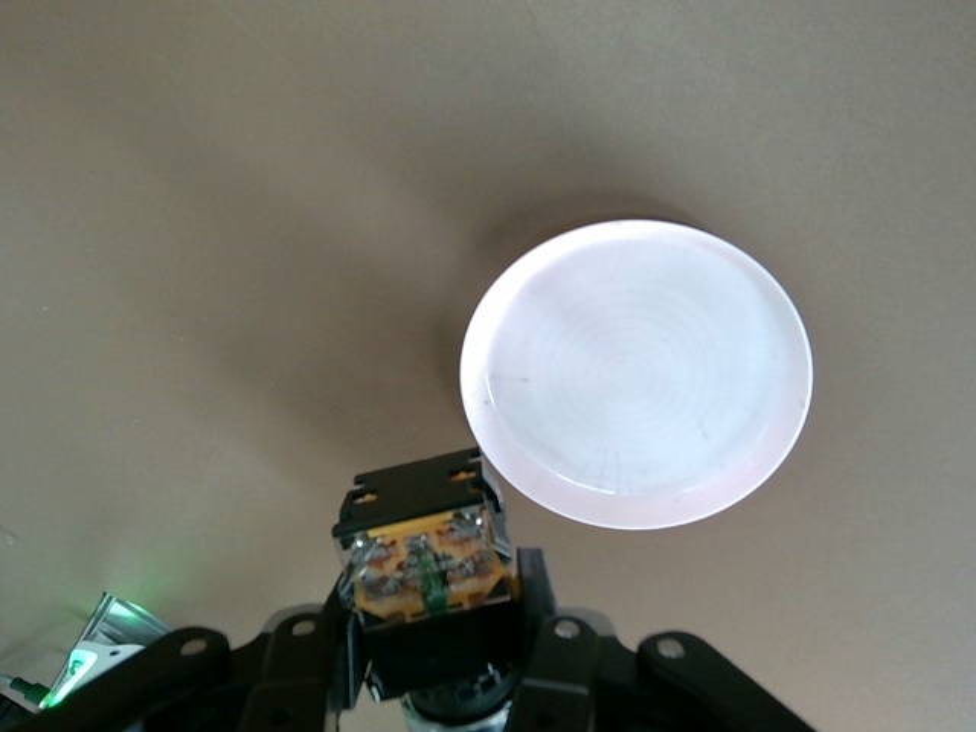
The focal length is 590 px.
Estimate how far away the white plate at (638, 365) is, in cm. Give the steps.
True span ≈ 18.4 cm
Edges: (461, 375), (812, 375)
Span in pixels = 812 - 461 = 351 px
Distance from the camera = focal length * true span / span in pixels = 590 * 18.4 / 351 = 30.9 cm
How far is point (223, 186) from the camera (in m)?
0.335
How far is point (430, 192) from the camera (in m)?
0.313
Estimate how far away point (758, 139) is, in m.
0.273
